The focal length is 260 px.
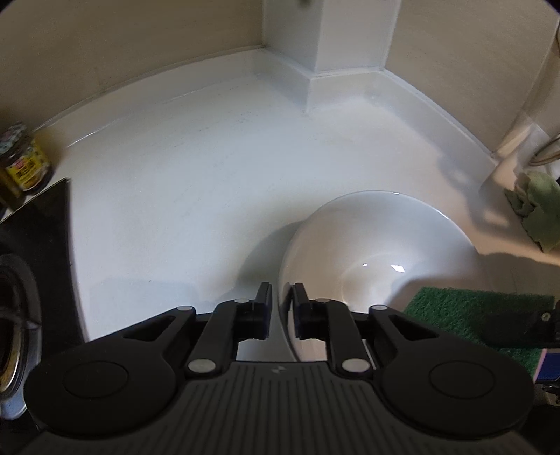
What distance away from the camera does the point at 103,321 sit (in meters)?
0.171

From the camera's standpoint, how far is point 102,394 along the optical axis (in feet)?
0.139

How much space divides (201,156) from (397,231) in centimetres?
20.9

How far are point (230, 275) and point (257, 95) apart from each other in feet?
0.864

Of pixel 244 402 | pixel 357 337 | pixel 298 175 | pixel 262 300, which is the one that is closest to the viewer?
pixel 244 402

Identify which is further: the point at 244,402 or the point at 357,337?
the point at 357,337

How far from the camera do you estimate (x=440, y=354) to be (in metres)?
0.059

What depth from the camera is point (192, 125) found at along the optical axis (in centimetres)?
29.6

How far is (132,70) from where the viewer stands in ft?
0.866

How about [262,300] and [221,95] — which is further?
[221,95]

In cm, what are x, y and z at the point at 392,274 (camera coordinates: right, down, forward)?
(8.8, 3.4, 20.3)

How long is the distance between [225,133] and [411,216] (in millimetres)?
220

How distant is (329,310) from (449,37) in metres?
0.408

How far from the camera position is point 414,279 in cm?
19.7

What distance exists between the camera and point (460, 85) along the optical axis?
274mm

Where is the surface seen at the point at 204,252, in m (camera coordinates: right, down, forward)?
(-0.065, 0.016, 0.212)

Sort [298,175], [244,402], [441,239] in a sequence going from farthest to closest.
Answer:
[298,175] → [441,239] → [244,402]

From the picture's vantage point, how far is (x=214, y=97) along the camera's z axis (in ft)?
1.087

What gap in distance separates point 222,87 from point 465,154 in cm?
37.3

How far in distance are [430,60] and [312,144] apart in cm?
25.3

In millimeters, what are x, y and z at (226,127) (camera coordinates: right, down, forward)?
(-68, -125, 296)

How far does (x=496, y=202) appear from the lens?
275 millimetres

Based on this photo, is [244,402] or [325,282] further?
[325,282]
